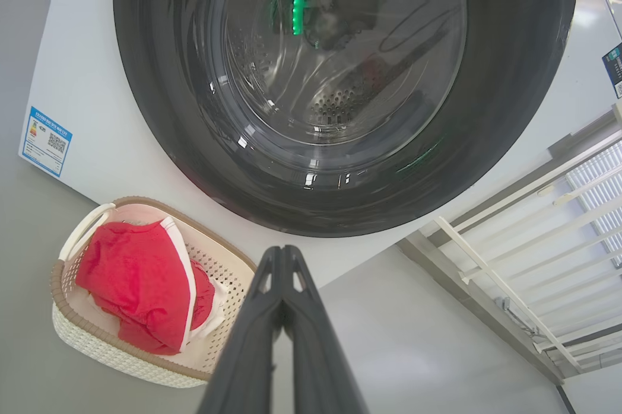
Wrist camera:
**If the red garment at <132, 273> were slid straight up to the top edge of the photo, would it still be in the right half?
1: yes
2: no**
2

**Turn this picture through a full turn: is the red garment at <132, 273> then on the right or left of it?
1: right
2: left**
2

